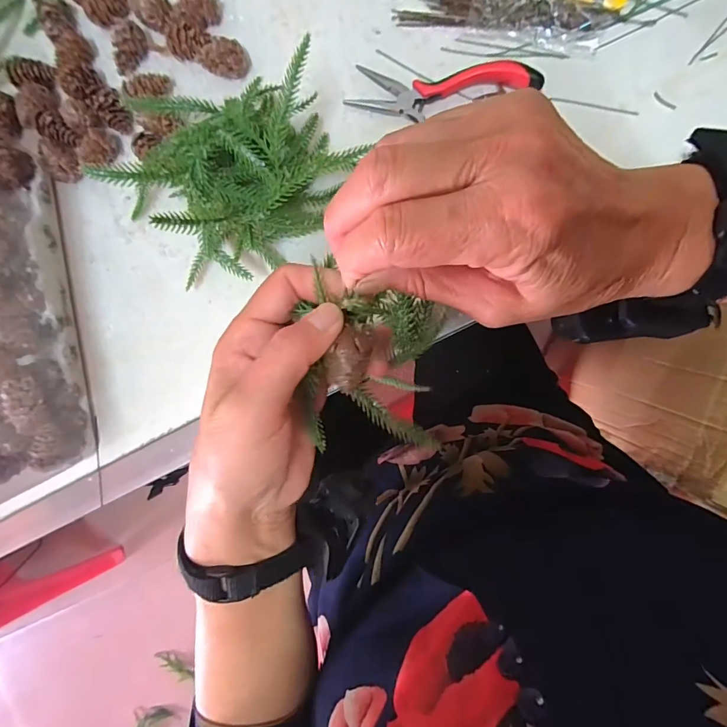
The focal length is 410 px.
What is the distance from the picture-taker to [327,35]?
0.985 ft

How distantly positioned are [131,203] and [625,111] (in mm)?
369

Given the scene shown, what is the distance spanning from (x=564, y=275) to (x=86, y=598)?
64.58 inches

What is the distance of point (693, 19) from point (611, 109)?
0.236ft

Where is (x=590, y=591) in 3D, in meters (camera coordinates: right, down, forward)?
(0.113, 0.113, 0.202)

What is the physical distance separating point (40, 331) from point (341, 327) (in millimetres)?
265

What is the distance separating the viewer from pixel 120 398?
343 mm

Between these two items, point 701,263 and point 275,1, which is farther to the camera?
point 275,1

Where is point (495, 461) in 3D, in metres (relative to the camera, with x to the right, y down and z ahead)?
(0.100, 0.075, 0.308)

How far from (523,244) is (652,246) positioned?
0.207 ft

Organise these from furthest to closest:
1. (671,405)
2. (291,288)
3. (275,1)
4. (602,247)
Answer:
1. (671,405)
2. (275,1)
3. (291,288)
4. (602,247)

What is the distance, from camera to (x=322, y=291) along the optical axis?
183mm

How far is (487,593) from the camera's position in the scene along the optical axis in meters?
0.22

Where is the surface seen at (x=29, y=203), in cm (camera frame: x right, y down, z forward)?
(-25.5, -12.2, 30.9)

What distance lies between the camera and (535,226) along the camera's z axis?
0.392 ft

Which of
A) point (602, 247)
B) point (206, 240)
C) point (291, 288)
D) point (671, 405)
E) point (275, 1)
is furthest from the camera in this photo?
point (671, 405)

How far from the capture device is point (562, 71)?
0.28 meters

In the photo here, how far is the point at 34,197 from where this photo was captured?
0.32 meters

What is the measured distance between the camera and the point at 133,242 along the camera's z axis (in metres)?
0.33

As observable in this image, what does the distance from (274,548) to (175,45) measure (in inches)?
13.85

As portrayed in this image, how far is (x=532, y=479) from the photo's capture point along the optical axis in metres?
0.29

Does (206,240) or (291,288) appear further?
(206,240)

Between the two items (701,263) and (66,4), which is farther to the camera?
(66,4)
